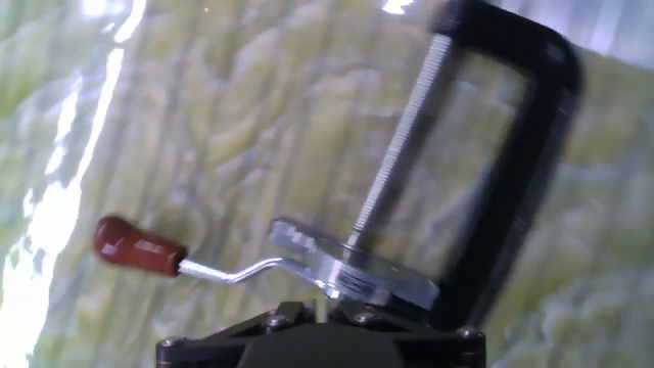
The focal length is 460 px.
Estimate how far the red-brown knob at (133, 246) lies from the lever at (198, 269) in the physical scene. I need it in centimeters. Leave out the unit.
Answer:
6
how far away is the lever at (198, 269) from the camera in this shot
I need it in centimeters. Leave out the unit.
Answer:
40
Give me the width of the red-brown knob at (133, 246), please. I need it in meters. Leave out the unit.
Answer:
0.03
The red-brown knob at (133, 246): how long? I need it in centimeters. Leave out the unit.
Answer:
7
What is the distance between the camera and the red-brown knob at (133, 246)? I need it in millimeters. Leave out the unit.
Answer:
383
